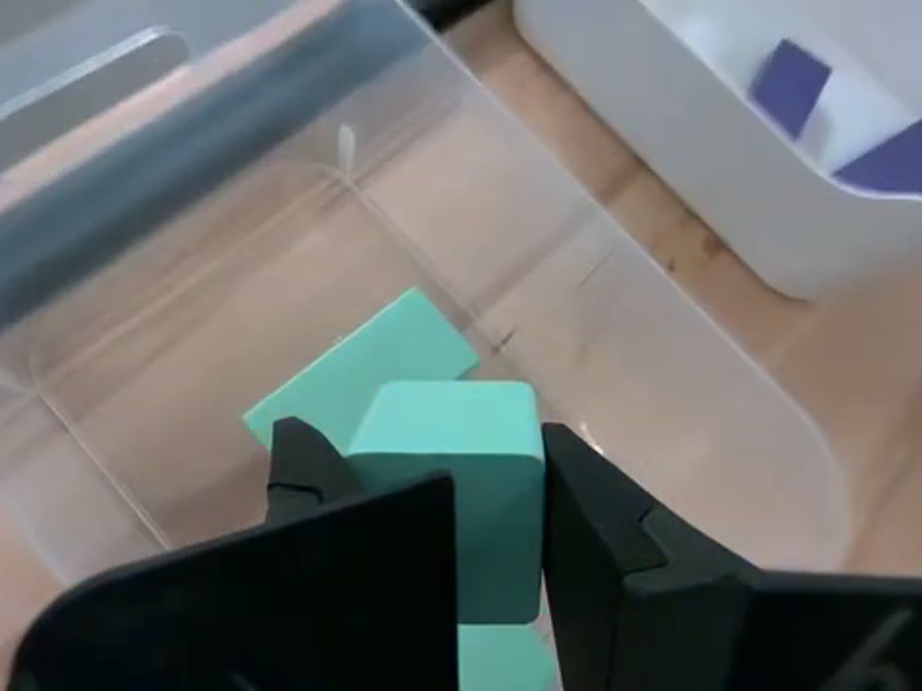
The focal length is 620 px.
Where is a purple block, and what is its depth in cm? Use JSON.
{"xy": [792, 77], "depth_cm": 24.9}
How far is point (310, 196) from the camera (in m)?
0.217
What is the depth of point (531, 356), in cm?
21.6
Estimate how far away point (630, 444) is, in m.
0.214
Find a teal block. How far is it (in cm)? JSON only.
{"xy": [458, 428], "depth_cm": 9.6}
